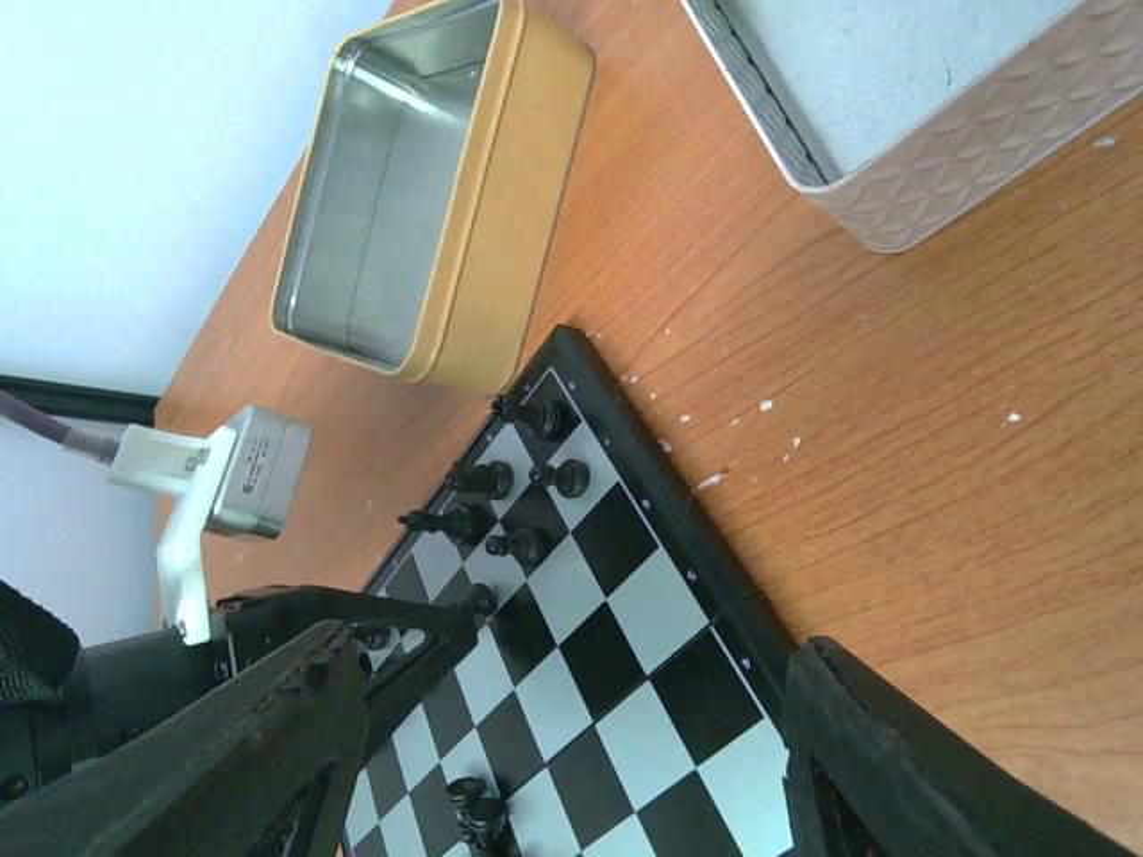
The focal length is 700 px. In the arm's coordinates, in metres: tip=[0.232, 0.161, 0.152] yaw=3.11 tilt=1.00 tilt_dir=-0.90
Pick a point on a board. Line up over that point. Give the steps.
Board: at (613, 704)
Where the gripper would land: (950, 617)
Error right in the picture ≈ -0.110 m
Error up in the picture ≈ -0.033 m
Picture right, in the arm's axes = (cos(yaw), sin(yaw)) = (cos(3.11), sin(3.11)) = (-1.000, 0.032)
Picture up, in the arm's axes = (-sin(yaw), cos(yaw)) = (-0.032, -1.000)
Move = error right × picture right + error up × picture up = -0.110 × (-1.000, 0.032) + (-0.033) × (-0.032, -1.000) = (0.111, 0.029) m
Goal = tip + move = (0.232, 0.161) + (0.111, 0.029) = (0.343, 0.190) m
Distance to move = √(0.111² + 0.029²) = 0.115 m
Lined up already (within 0.02 m)? 0.115 ≥ 0.02, so no
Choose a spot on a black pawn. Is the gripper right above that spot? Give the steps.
Black pawn: at (568, 477)
Where the gripper would land: (950, 617)
Error right in the picture ≈ -0.125 m
Error up in the picture ≈ 0.049 m
Picture right, in the arm's axes = (cos(yaw), sin(yaw)) = (cos(3.11), sin(3.11)) = (-1.000, 0.032)
Picture up, in the arm's axes = (-sin(yaw), cos(yaw)) = (-0.032, -1.000)
Move = error right × picture right + error up × picture up = -0.125 × (-1.000, 0.032) + 0.049 × (-0.032, -1.000) = (0.123, -0.053) m
Goal = tip + move = (0.232, 0.161) + (0.123, -0.053) = (0.355, 0.108) m
Distance to move = √(0.123² + (-0.053)²) = 0.134 m
Lined up (within 0.02 m)? 0.134 ≥ 0.02, so no
